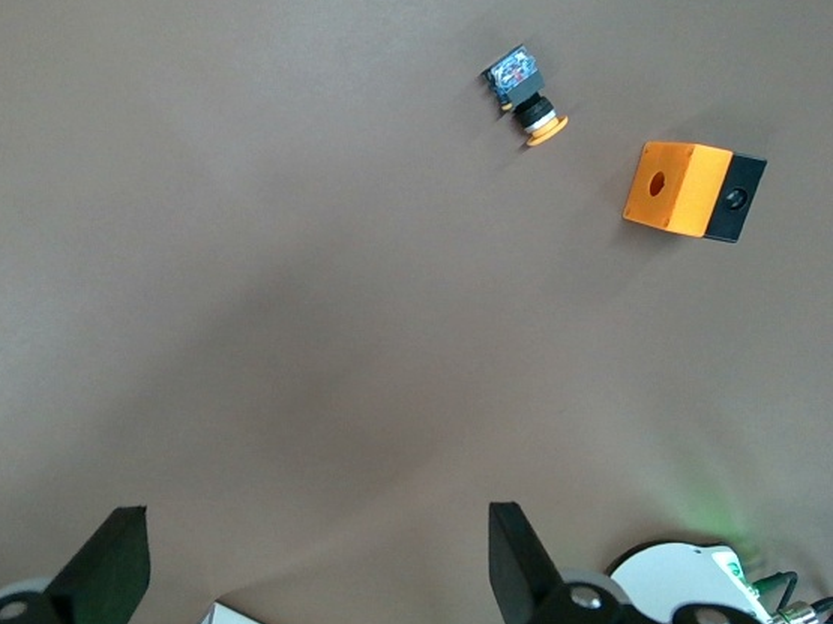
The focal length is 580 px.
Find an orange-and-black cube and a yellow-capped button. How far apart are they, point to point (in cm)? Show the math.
Orange-and-black cube: pixel (691, 194), depth ≈ 46.8 cm
Yellow-capped button: pixel (529, 96), depth ≈ 48.3 cm
Offset across the image ≈ 15.3 cm
Depth offset = 48.3 - 46.8 = 1.5 cm
Distance = sqrt(offset across the image^2 + depth offset^2) = sqrt(15.3^2 + 1.5^2) = 15.4 cm
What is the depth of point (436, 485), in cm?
62.0
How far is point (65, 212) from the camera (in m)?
0.510
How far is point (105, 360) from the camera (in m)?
0.553
